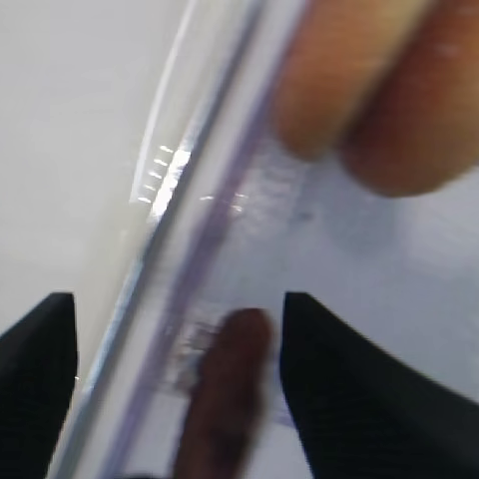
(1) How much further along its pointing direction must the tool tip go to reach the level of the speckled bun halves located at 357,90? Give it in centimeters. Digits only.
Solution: 1.4
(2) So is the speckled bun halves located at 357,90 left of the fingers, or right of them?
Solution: right
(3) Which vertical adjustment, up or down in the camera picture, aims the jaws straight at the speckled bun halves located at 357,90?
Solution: up
